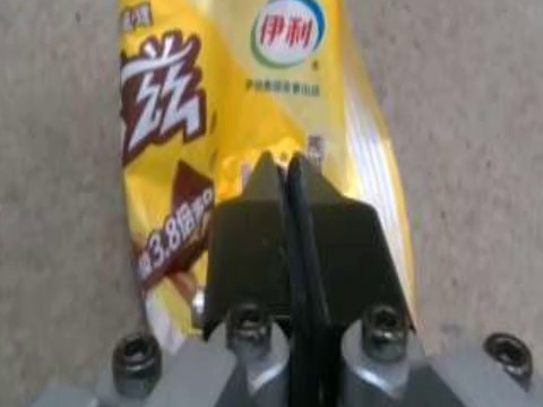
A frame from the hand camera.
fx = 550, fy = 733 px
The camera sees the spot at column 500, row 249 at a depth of 0.202m.
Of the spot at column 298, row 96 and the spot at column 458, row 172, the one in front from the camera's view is the spot at column 298, row 96.
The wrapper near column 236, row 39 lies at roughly 0.148m from the camera.
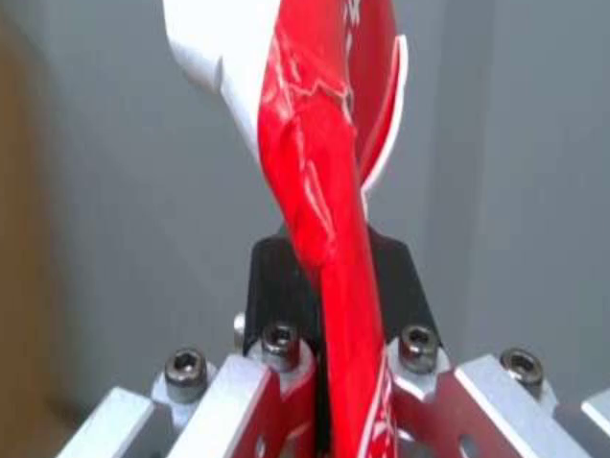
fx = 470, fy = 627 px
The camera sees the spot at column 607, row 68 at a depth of 0.499m.
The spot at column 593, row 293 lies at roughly 0.555m from the camera.
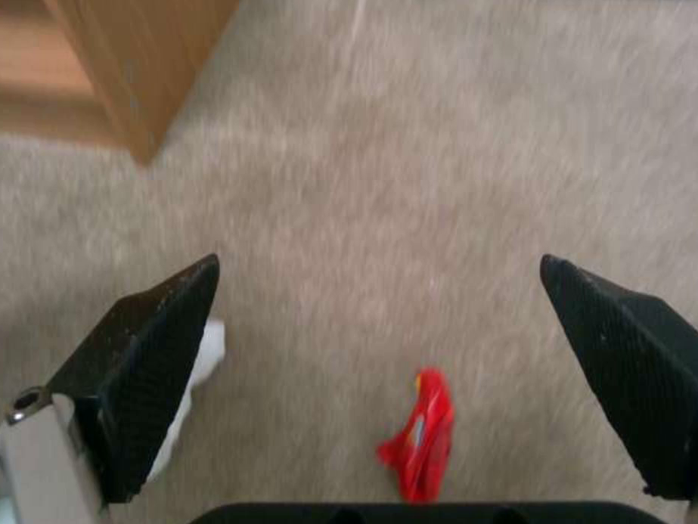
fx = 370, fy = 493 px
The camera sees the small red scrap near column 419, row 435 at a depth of 0.244m.
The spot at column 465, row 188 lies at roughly 0.341m from the camera.
